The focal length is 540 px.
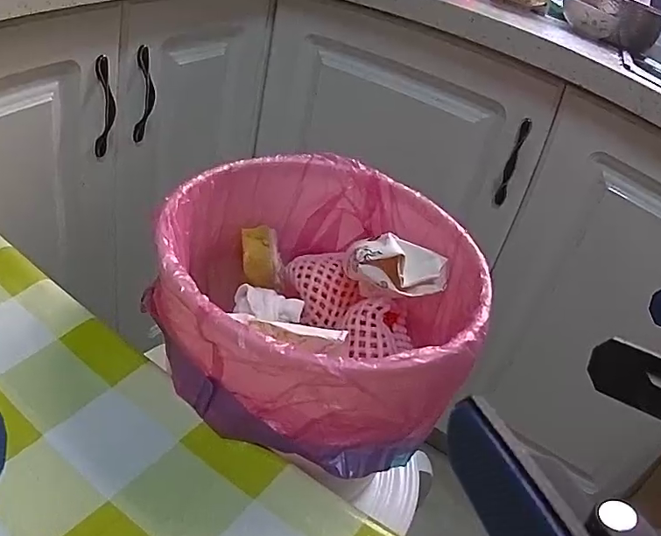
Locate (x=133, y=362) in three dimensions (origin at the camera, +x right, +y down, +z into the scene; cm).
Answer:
(-12.8, 6.3, 33.6)

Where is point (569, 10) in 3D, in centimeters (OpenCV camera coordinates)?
(43.5, -43.2, 79.9)

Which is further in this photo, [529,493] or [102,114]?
[102,114]

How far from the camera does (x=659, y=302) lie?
0.23 metres

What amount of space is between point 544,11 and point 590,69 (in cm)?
42.0

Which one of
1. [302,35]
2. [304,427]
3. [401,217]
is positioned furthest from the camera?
[302,35]

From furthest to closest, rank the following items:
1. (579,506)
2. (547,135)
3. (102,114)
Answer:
(547,135)
(102,114)
(579,506)

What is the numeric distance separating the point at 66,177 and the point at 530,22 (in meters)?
0.67

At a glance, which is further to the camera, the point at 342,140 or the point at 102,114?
the point at 342,140

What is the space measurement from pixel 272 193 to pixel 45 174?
28.8 centimetres

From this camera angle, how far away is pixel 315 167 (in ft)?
1.51

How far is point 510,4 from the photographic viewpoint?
867 mm

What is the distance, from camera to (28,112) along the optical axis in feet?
1.59

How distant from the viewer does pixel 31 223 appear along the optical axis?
560mm

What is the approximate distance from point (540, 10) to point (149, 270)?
0.85 m

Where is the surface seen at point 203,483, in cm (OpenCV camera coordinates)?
(-6.8, 12.2, 28.2)

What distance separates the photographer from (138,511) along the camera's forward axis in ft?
0.84

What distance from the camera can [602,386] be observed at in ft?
0.53

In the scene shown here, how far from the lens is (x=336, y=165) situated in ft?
1.51

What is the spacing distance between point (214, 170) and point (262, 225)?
0.08 metres

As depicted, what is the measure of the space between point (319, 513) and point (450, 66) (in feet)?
1.96

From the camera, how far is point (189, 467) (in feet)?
0.94

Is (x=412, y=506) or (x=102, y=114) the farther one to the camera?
(x=102, y=114)
